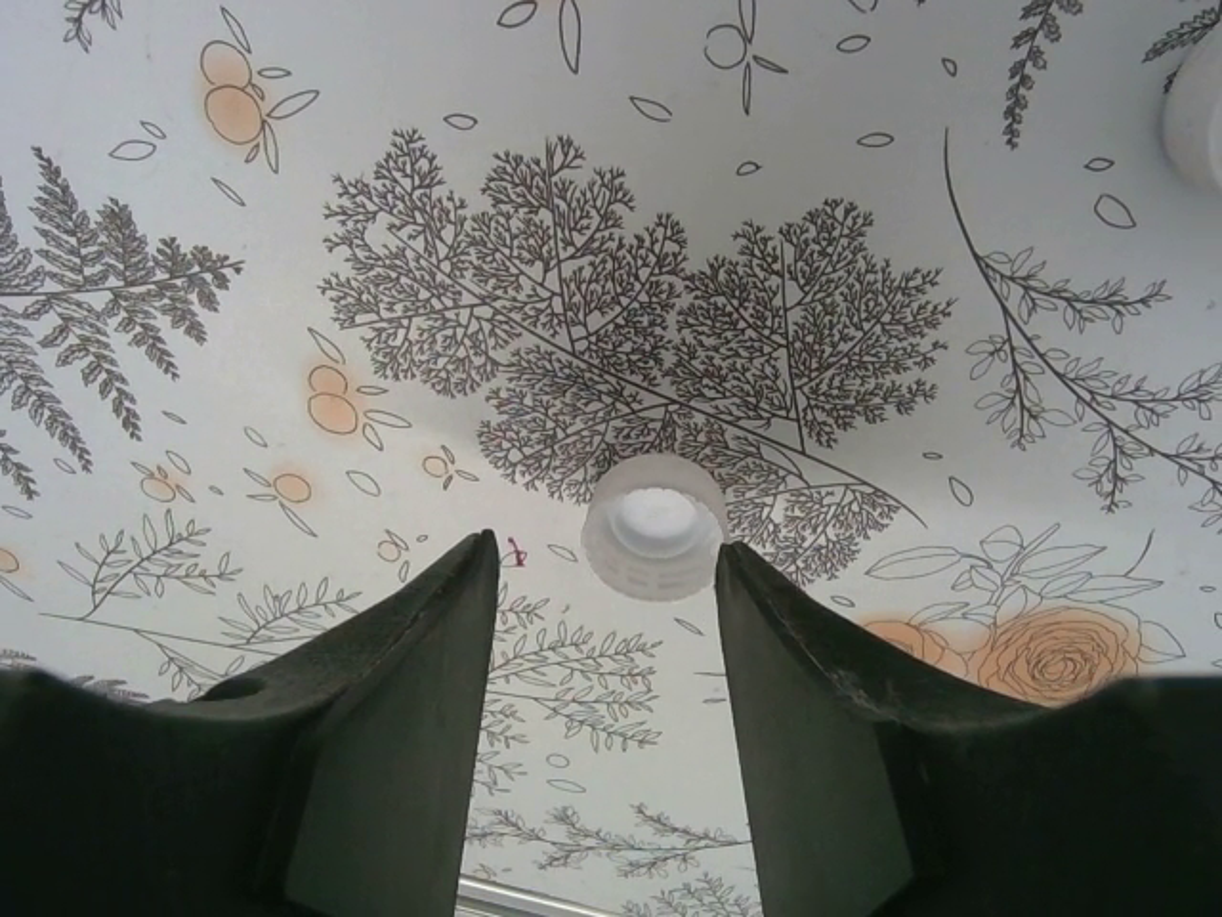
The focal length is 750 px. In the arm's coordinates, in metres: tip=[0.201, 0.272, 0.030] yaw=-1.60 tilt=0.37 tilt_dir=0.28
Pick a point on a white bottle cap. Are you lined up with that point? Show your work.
White bottle cap: at (653, 528)
Where the gripper would land: (615, 506)
Offset right in the image ≈ 0.008 m
Offset up in the image ≈ -0.005 m
Image right, in the arm's axes = (cos(yaw), sin(yaw)) = (cos(-1.60), sin(-1.60)) = (-0.029, -1.000)
Image up, in the arm's axes = (-sin(yaw), cos(yaw)) = (1.000, -0.029)
Move = offset right · image right + offset up · image up = 0.008 · (-0.029, -1.000) + (-0.005) · (1.000, -0.029) = (-0.005, -0.008) m
Goal = tip + move = (0.201, 0.272) + (-0.005, -0.008) = (0.196, 0.264) m
Length of the move = √((-0.005)² + (-0.008)²) = 0.009 m
Lined up (within 0.02 m)? 0.009 < 0.02, so yes
